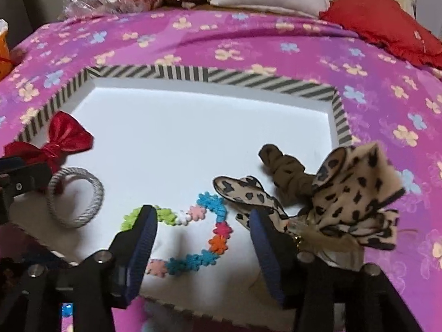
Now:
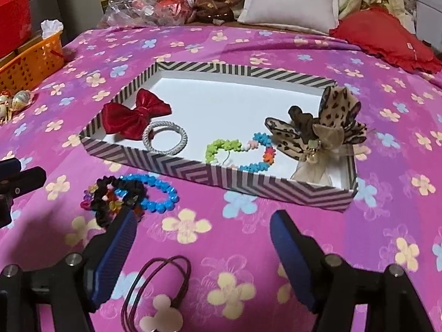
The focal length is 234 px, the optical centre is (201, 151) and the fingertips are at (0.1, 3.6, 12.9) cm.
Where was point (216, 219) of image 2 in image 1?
out of view
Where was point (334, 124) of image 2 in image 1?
[340, 210]
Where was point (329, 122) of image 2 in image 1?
[330, 207]
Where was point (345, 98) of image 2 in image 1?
[370, 166]
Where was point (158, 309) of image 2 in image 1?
out of view
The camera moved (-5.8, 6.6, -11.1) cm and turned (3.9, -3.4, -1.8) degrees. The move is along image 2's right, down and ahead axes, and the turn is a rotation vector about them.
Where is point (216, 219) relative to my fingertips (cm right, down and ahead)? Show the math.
Match in image 1: out of view, so can't triangulate
Depth by eye ≈ 21.8 cm
Right of the camera ≈ 1.5 cm
Down from the camera ≈ 6.5 cm
Offset = (right, down, depth) - fingertips = (1.5, 6.5, 21.8) - (0.1, 3.6, 12.9) = (1.4, 2.9, 8.9) cm
Is that point where the fingertips would close? no
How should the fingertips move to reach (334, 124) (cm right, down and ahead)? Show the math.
Match in image 1: (340, 210)
Lens distortion: too large to triangulate
Depth by eye ≈ 21.2 cm
Right of the camera ≈ 13.7 cm
Down from the camera ≈ -2.8 cm
Offset = (right, down, depth) - fingertips = (13.7, -2.8, 21.2) - (0.1, 3.6, 12.9) = (13.6, -6.4, 8.3) cm
Is that point where the fingertips would close? no
